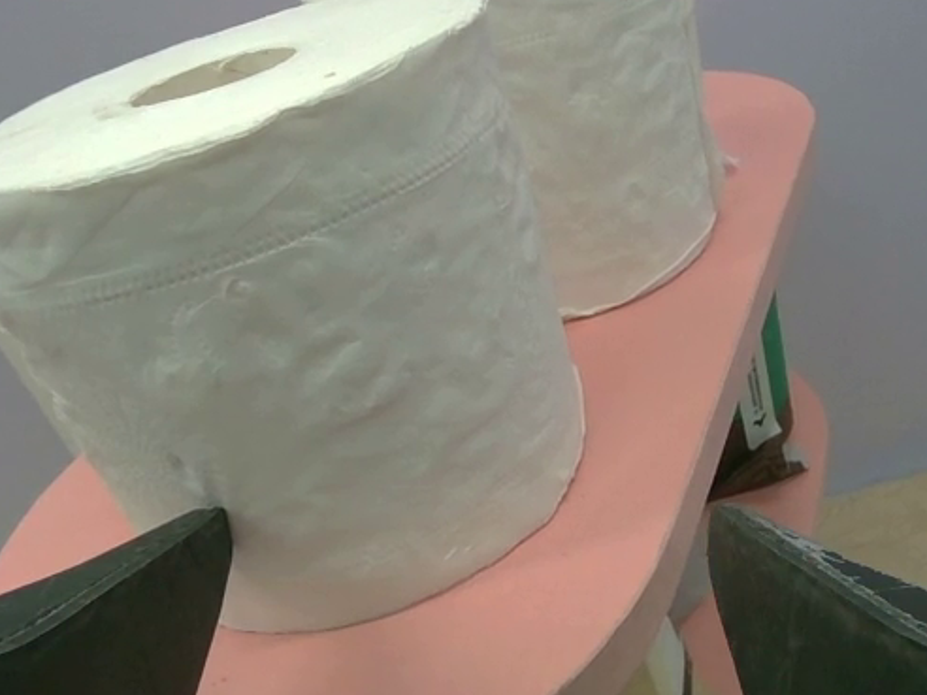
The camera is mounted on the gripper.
Q: Sideways distance, fingertips to the pink board near column 492, row 669?
A: Right 5 mm
